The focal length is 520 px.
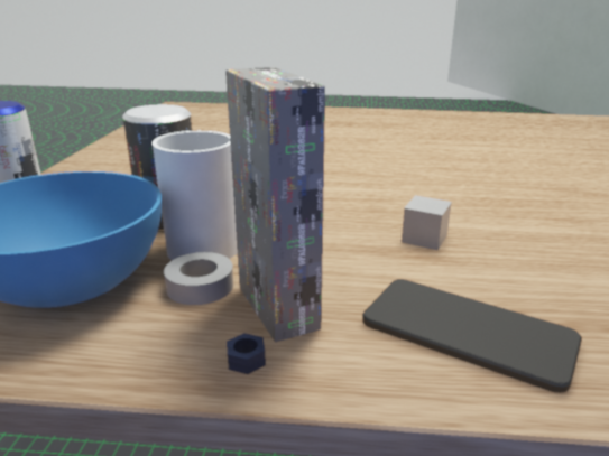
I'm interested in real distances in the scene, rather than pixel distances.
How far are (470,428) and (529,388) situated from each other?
0.060 meters

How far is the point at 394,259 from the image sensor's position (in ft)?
1.648

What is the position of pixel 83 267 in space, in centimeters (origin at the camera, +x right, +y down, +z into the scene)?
(-15.9, 2.8, 38.0)

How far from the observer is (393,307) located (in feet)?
1.351

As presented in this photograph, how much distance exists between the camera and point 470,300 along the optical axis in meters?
0.420

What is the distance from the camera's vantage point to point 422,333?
0.381 metres

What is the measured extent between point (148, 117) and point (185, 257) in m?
0.146

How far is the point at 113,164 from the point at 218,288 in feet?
1.368

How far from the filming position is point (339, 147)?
851 millimetres

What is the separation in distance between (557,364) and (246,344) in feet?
0.708

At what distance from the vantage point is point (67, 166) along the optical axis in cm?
75.7

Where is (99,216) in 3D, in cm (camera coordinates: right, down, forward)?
(-19.9, -1.1, 51.4)

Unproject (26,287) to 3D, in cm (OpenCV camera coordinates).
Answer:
(-19.6, 4.2, 37.4)

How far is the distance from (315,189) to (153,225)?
0.507ft

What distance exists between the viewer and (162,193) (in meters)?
0.475

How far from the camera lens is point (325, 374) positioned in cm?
35.3

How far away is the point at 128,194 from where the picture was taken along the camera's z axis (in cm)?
50.5
